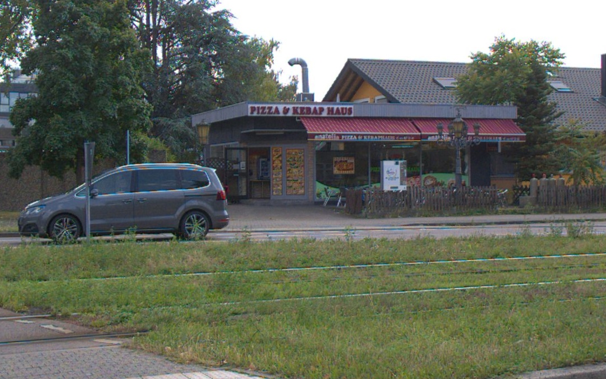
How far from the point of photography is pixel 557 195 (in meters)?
34.6

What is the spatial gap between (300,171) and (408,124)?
482 centimetres

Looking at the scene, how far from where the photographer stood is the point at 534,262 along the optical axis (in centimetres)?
1472

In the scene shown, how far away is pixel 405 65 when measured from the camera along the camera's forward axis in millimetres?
49637

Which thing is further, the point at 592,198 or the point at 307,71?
the point at 307,71

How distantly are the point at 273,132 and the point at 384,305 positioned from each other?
1101 inches

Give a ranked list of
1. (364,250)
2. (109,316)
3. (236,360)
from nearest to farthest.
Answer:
1. (236,360)
2. (109,316)
3. (364,250)

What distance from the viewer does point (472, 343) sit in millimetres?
7056

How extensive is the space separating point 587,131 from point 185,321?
1231 inches

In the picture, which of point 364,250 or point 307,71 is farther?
point 307,71

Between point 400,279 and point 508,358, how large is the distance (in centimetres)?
564

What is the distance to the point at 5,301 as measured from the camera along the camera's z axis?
33.7 ft

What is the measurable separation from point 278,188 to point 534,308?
94.5 ft

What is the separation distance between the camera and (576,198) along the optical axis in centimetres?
3501

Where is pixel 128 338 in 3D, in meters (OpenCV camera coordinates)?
(-1.54, 1.25, 7.94)

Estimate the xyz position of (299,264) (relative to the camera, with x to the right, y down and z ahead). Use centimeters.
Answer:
(-6, 115, 1453)

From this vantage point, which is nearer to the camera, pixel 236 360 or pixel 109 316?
pixel 236 360

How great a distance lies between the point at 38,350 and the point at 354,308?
3452mm

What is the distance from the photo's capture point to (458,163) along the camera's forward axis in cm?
3400

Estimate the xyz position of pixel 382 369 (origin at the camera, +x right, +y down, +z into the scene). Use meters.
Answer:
(0.55, 1.18, 6.21)

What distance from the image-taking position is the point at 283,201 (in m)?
36.4

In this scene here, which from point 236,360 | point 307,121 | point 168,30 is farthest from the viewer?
point 168,30

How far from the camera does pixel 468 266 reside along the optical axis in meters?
14.2
